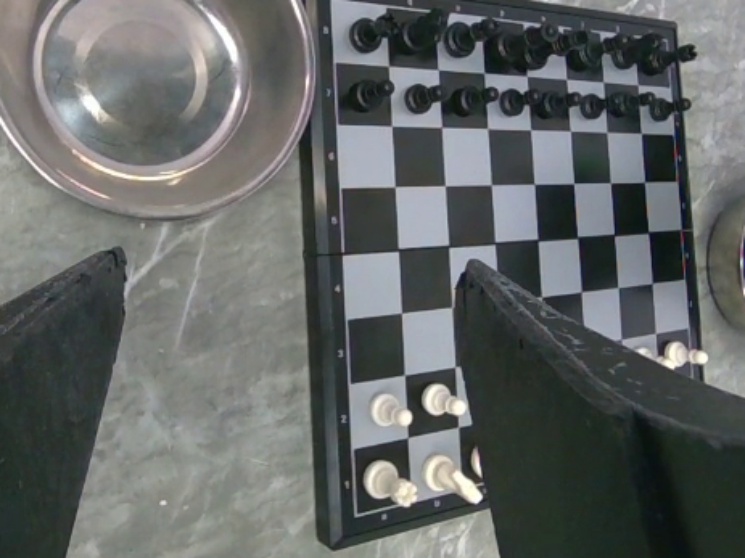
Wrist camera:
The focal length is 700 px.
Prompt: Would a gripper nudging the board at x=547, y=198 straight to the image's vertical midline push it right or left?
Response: left

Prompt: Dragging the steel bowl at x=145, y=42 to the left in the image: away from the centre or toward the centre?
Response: away from the centre

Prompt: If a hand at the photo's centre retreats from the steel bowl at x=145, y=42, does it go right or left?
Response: right

